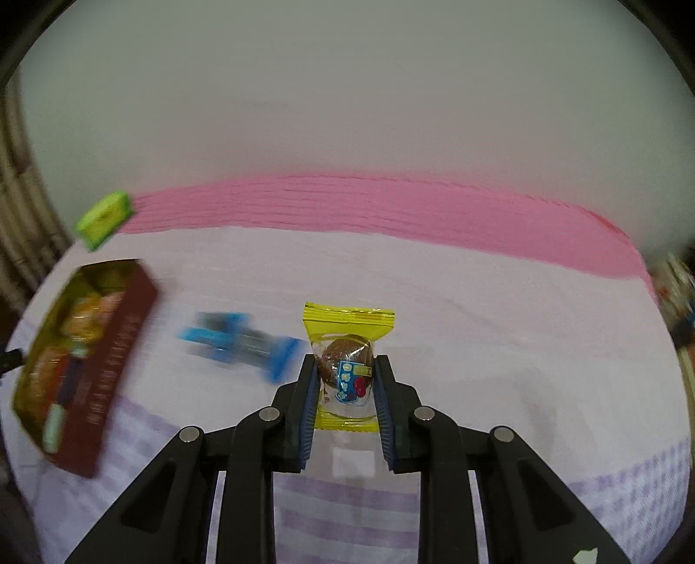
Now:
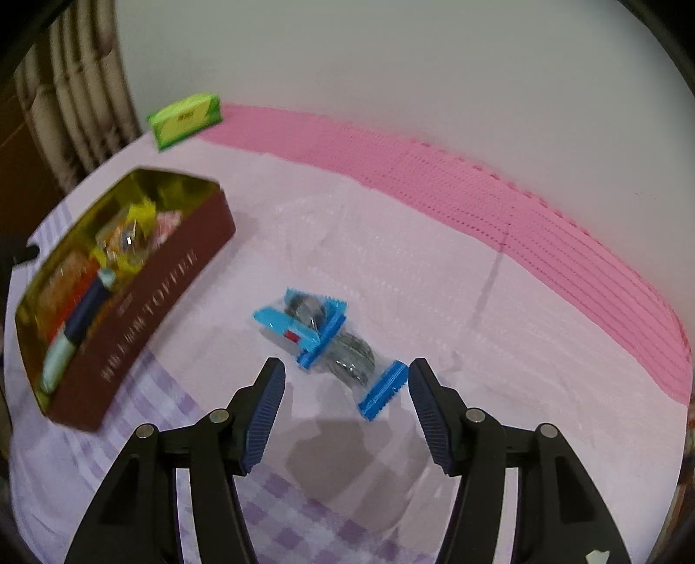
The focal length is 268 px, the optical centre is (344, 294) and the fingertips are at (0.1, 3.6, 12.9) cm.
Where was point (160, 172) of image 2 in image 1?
[98, 265]
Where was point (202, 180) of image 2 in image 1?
[131, 262]
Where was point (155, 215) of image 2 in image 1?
[101, 299]
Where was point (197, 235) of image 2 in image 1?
[134, 303]
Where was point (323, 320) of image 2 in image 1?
[234, 329]
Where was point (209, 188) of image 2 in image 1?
[138, 266]
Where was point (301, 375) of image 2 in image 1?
[227, 373]
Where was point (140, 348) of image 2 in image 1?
[113, 395]
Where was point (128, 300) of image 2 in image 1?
[97, 361]
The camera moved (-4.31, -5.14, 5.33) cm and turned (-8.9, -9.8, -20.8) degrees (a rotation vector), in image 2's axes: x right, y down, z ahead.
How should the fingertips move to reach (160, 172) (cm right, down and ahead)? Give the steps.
Match in image 1: (98, 265)
Lens distortion: too large to triangulate
Estimated depth ≈ 20.8 cm
Right of the camera ≈ -19.2 cm
Down from the camera ≈ -12.8 cm
From the fingertips = (right, down, depth) - fingertips = (-19.2, -12.8, 20.8) - (0.1, 3.6, 12.9) = (-19.3, -16.4, 7.9) cm
Between the fingers? no
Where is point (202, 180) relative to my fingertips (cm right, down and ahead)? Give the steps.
Match in image 1: (131, 262)
Lens distortion: too large to triangulate
Estimated depth ≈ 19.3 cm
Right of the camera ≈ -12.4 cm
Down from the camera ≈ -9.9 cm
From the fingertips = (right, down, depth) - fingertips = (-12.4, -9.9, 19.3) - (0.1, 3.6, 12.9) = (-12.5, -13.5, 6.4) cm
Between the fingers? no
